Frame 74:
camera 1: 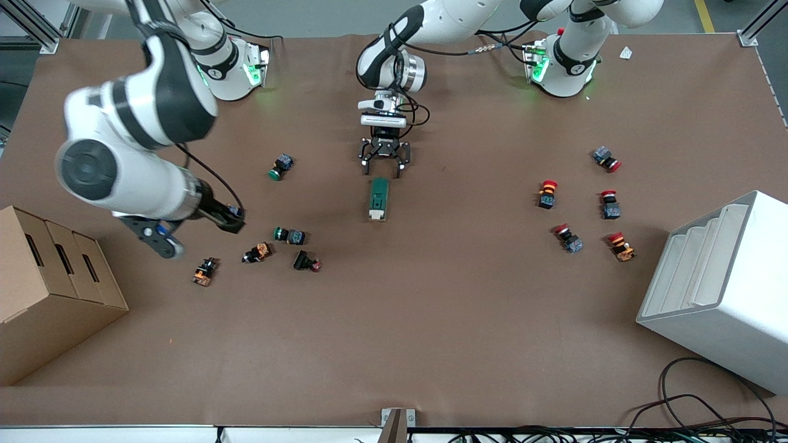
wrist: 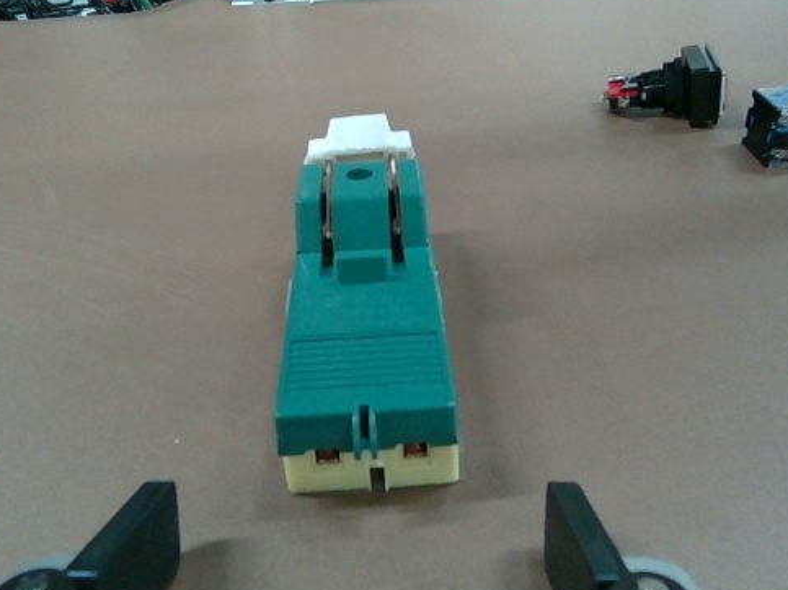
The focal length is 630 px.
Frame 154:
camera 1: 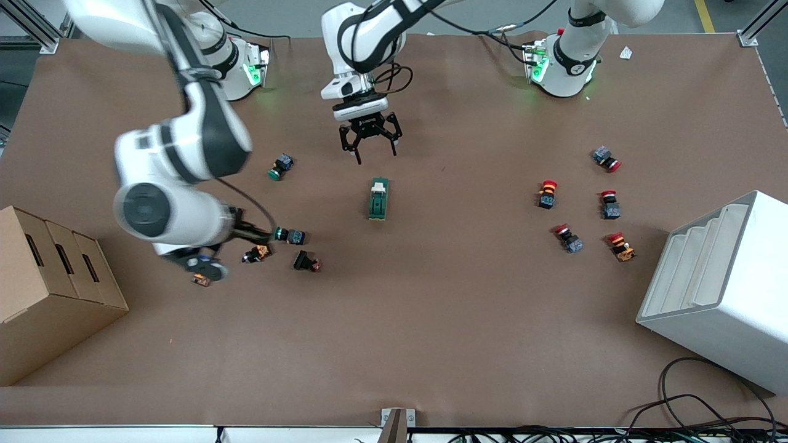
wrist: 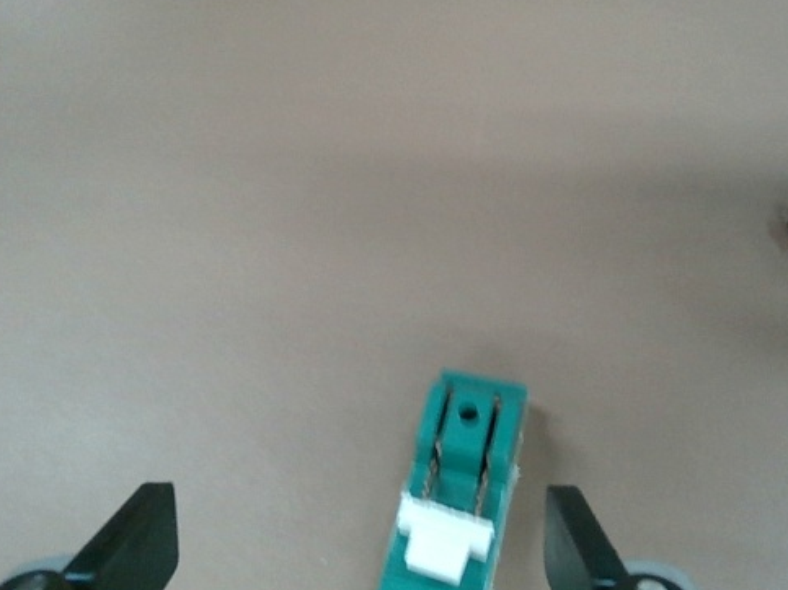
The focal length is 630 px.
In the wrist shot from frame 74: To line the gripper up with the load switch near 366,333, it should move 1 mm right and 48 mm up.
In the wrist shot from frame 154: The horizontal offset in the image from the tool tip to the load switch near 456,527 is 33 mm right.
